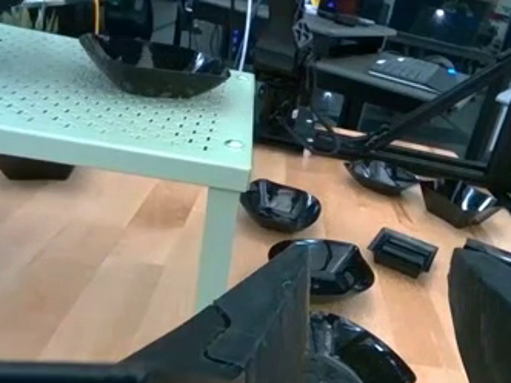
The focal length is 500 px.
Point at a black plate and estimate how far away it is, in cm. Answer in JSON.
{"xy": [180, 77], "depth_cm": 31.5}
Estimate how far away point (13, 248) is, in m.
0.376
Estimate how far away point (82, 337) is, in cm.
30.8
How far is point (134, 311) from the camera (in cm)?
34.2
